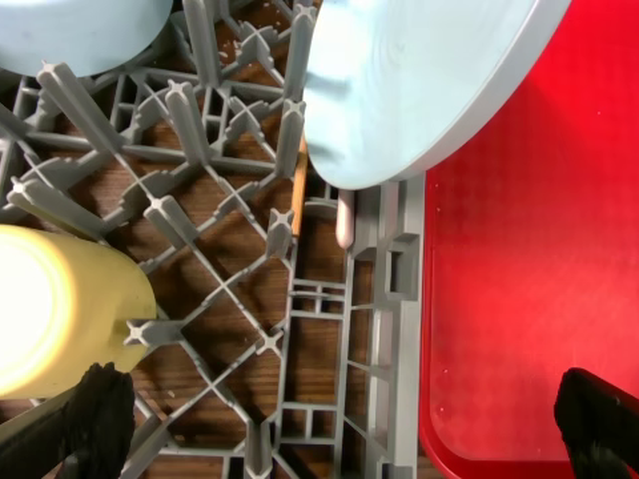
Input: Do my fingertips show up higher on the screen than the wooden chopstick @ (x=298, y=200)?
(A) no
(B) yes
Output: A
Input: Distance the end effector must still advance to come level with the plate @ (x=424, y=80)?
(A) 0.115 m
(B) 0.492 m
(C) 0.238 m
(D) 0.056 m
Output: A
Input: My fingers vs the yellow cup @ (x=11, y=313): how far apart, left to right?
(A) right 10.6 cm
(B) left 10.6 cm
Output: B
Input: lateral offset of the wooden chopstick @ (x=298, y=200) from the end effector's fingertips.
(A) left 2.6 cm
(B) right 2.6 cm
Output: A
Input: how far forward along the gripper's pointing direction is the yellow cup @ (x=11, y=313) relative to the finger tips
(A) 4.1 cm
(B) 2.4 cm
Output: A
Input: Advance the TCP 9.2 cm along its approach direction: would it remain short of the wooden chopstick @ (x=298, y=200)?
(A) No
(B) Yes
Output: B
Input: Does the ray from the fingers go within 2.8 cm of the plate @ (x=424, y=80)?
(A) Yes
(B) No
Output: B
